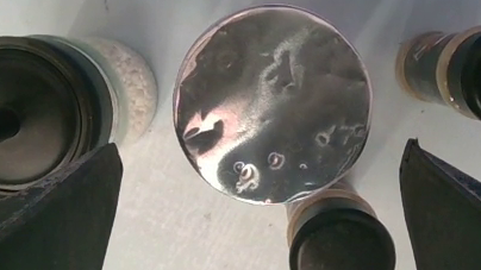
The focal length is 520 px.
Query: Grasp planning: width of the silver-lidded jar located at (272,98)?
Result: 6 centimetres wide.
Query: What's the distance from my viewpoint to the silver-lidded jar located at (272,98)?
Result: Around 14 centimetres.
